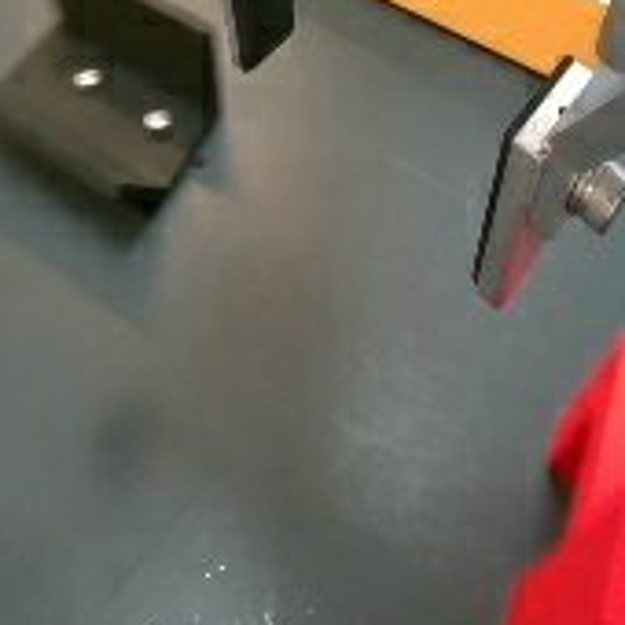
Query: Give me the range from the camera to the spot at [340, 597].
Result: Around 24.4 cm
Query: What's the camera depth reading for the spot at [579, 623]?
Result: Around 16.1 cm
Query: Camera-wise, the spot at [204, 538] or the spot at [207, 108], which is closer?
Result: The spot at [204, 538]
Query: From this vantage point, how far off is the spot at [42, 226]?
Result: Around 30.9 cm
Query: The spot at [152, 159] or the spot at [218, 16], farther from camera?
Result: The spot at [218, 16]
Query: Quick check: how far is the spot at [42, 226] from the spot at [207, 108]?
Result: Around 10.1 cm
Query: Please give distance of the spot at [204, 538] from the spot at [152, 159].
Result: Around 15.9 cm
